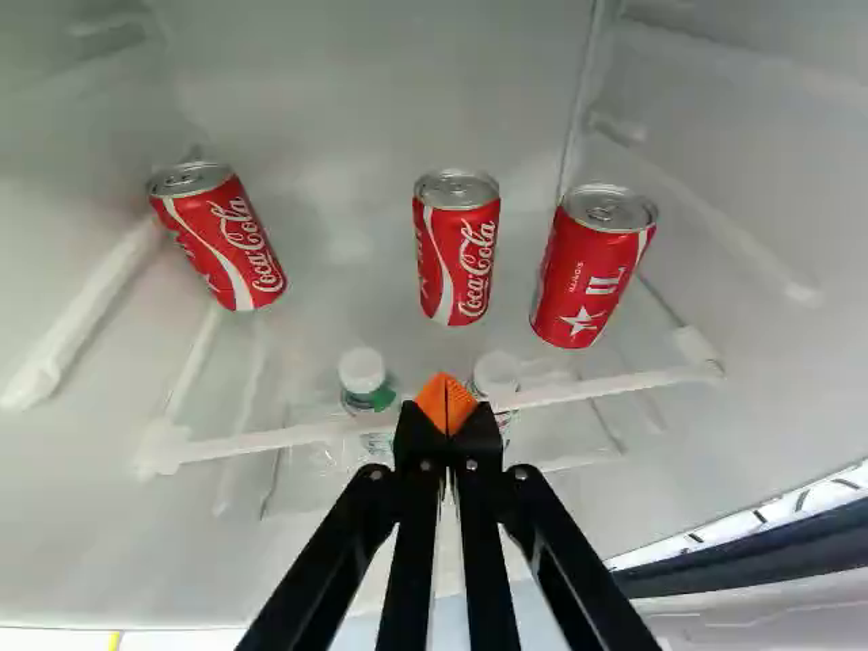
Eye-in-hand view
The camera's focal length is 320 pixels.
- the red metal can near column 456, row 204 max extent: 111 mm
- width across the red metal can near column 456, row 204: 52 mm
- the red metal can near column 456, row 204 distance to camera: 198 mm
